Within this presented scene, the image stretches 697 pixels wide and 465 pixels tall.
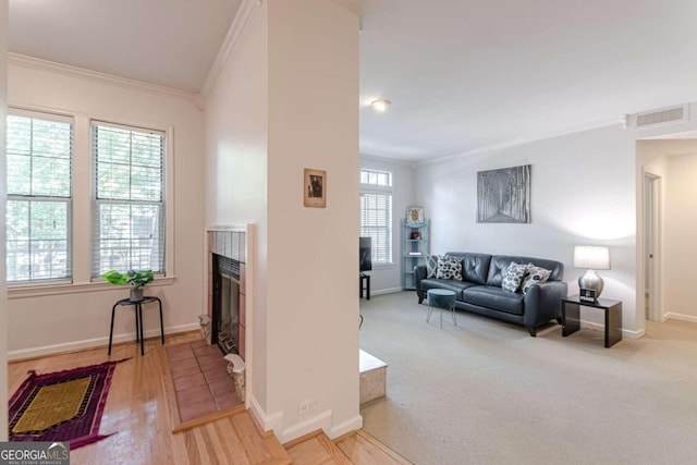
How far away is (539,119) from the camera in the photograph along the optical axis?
3.93 m

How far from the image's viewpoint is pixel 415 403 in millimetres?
2359

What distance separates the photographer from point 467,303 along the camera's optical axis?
4523 millimetres

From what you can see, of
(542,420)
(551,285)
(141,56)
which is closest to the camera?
(542,420)

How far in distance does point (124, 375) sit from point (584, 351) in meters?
4.50

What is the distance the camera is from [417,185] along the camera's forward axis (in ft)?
21.9

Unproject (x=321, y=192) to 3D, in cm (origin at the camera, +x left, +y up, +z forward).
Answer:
(16, 25, 186)

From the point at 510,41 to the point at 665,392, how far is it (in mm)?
3101

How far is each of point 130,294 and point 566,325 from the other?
5.07 m

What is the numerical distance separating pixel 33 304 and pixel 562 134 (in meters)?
6.51

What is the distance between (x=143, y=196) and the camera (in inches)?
128

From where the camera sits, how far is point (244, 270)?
2.02m

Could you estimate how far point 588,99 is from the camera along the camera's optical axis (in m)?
3.29

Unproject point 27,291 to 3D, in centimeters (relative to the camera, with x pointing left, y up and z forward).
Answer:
(289, -53, 271)

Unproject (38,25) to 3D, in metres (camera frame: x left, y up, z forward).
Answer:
(2.28, 1.52, 2.22)

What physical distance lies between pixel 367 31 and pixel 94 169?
9.55 ft

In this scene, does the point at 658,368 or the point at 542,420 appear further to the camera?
the point at 658,368

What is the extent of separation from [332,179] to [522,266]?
11.9ft

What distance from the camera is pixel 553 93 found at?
314 cm

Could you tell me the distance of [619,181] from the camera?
12.5 ft

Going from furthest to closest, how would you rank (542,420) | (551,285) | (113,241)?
(551,285) → (113,241) → (542,420)

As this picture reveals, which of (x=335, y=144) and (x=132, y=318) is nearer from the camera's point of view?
(x=335, y=144)

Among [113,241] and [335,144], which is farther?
[113,241]
